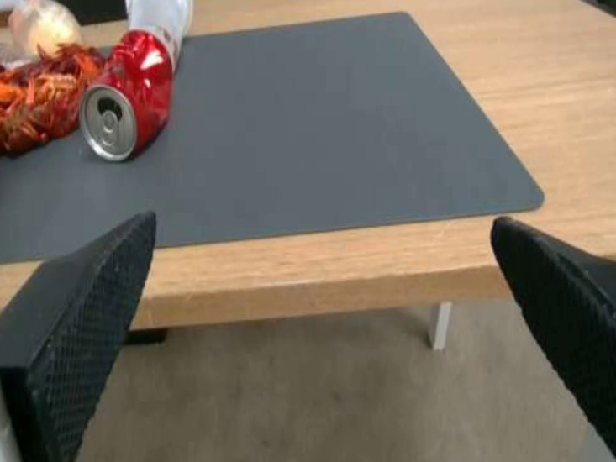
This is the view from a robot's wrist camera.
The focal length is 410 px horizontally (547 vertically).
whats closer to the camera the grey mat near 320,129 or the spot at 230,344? Going with the grey mat near 320,129.
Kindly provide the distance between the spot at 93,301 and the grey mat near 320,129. approx 12.4 inches
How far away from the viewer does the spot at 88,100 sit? It's 13.0 inches away.
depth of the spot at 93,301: Estimated at 3.1 inches.
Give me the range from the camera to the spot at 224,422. I'd say 40.3 inches.
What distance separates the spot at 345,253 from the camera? 10.3 inches or so.
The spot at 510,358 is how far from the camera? Around 43.7 inches.
